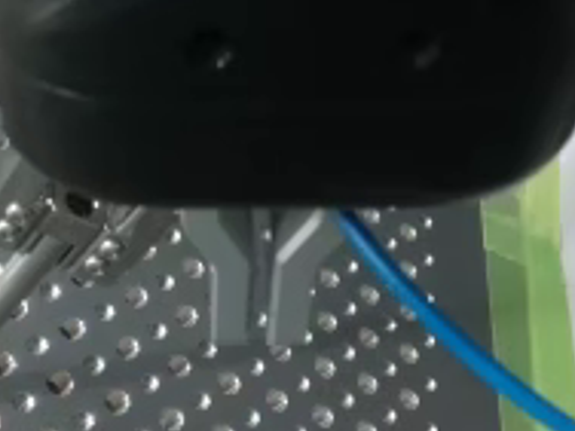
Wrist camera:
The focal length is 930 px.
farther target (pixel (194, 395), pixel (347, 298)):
pixel (347, 298)
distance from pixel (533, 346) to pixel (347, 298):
101 mm
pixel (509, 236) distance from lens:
450 mm
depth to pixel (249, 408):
322 mm
